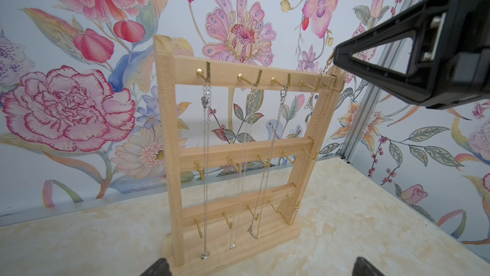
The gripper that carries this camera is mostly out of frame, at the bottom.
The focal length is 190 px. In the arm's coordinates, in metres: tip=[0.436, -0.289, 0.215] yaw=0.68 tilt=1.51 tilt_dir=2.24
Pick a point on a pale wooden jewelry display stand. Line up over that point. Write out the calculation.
Pale wooden jewelry display stand: pixel (182, 247)
Spot straight below the gripper: below the picture
Gap right in the picture ≈ -0.085 m
Gap up in the picture ≈ 0.111 m
Picture right, in the arm's axes = (cos(yaw), sin(yaw)) = (cos(0.68), sin(0.68)) = (0.778, 0.629)
Picture up, in the arm's axes = (-sin(yaw), cos(yaw)) = (-0.629, 0.778)
Move = gap right · picture right + gap up · picture up = -0.085 · (0.778, 0.629) + 0.111 · (-0.629, 0.778) = (-0.136, 0.033) m
Target = tip + move = (0.436, -0.289) + (-0.136, 0.033) = (0.300, -0.256) m
Length of the move = √((-0.136)² + 0.033²) = 0.140 m
Lined up before the move (within 0.02 m)? 0.140 ≥ 0.02, so no
